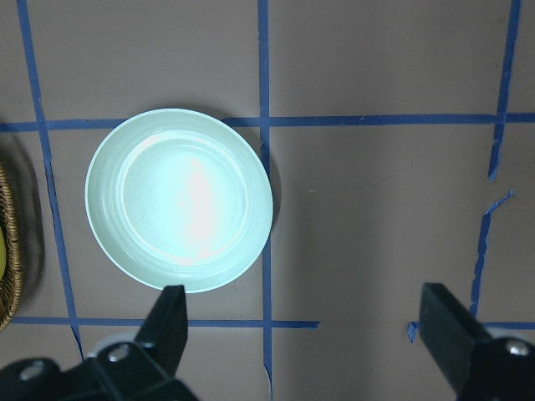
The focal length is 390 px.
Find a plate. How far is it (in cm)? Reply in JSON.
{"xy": [179, 200], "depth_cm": 42.3}
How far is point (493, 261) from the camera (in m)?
0.433
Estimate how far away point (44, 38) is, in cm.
39.1
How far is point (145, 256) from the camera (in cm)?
43.5
